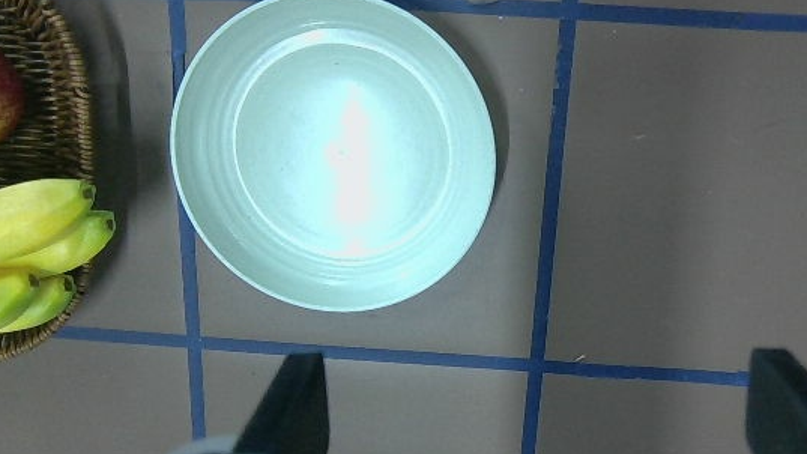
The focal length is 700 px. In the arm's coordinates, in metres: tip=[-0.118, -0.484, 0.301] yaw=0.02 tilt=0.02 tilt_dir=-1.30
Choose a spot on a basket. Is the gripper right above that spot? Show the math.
Basket: at (59, 62)
Spot straight below the gripper: (511, 150)
Offset right in the picture: about -0.272 m
Offset up in the picture: about 0.060 m
Picture right, in the arm's axes = (cos(yaw), sin(yaw)) = (cos(0.02), sin(0.02)) = (1.000, 0.020)
Picture up, in the arm's axes = (-sin(yaw), cos(yaw)) = (-0.020, 1.000)
Move = offset right * picture right + offset up * picture up = -0.272 * (1.000, 0.020) + 0.060 * (-0.020, 1.000) = (-0.273, 0.055) m
Goal = tip + move = (-0.118, -0.484) + (-0.273, 0.055) = (-0.391, -0.429) m
Distance to move = sqrt((-0.273)^2 + 0.055^2) = 0.278 m
Lined up (within 0.02 m)? 0.278 >= 0.02, so no
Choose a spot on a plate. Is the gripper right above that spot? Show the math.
Plate: at (335, 149)
Spot straight below the gripper: (511, 150)
Offset right in the picture: about -0.110 m
Offset up in the picture: about 0.003 m
Picture right, in the arm's axes = (cos(yaw), sin(yaw)) = (cos(0.02), sin(0.02)) = (1.000, 0.020)
Picture up, in the arm's axes = (-sin(yaw), cos(yaw)) = (-0.020, 1.000)
Move = offset right * picture right + offset up * picture up = -0.110 * (1.000, 0.020) + 0.003 * (-0.020, 1.000) = (-0.110, 0.001) m
Goal = tip + move = (-0.118, -0.484) + (-0.110, 0.001) = (-0.228, -0.483) m
Distance to move = sqrt((-0.110)^2 + 0.001^2) = 0.110 m
Lined up (within 0.02 m)? 0.110 >= 0.02, so no
